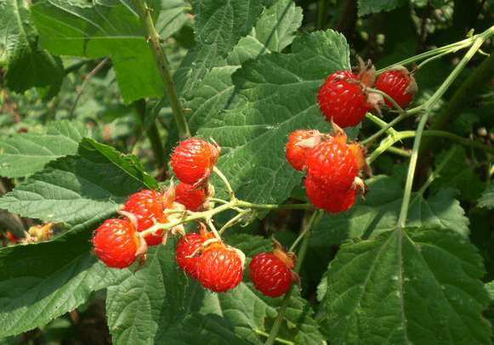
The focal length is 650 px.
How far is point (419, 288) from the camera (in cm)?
16.0
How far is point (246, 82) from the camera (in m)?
0.205
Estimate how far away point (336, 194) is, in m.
0.165
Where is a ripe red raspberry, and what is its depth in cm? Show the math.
Location: (343, 99)
Edges: (332, 73), (354, 125)
Size in pixels = √((354 - 332)² + (125 - 73)²) = 56 px
Actual size ≈ 1.5 cm
Distance = focal length × actual size / size in pixels = 650 × 1.5 / 56 = 17.4 cm
